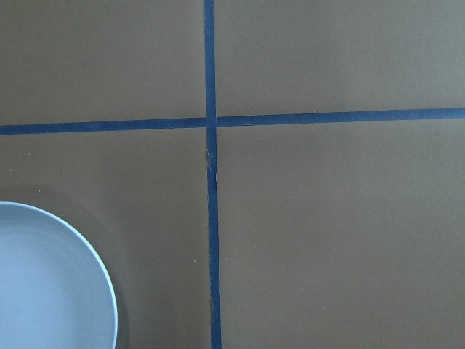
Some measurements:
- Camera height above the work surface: 34 centimetres
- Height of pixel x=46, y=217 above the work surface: 2 centimetres
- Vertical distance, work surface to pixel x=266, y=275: 0 centimetres
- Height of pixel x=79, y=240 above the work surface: 2 centimetres
